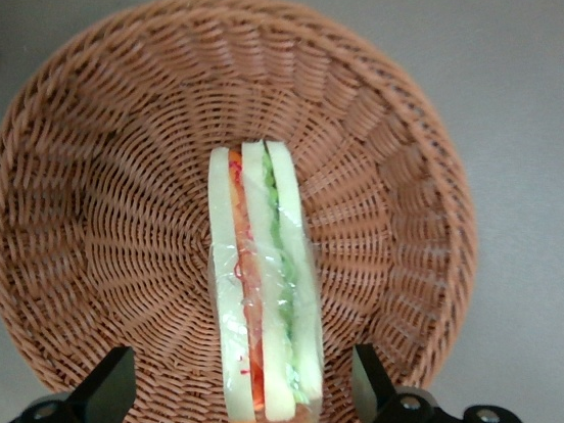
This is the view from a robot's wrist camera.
(1) Is point (273, 96) nearer the camera than the sandwich is?
Solution: No
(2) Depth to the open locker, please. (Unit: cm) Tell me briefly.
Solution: The camera can't see the open locker from here.
(3) What's the camera depth reading for point (318, 109)? (Unit: cm) Tell me briefly.
Solution: Point (318, 109) lies at roughly 25.5 cm from the camera.
